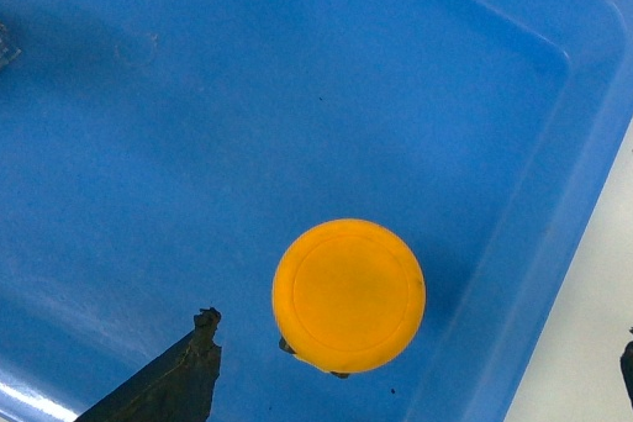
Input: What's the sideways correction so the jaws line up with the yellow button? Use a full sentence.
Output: In the left-right direction, the yellow button is displaced from the claw by 1.6 centimeters left.
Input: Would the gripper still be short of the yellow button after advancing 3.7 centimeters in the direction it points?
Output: no
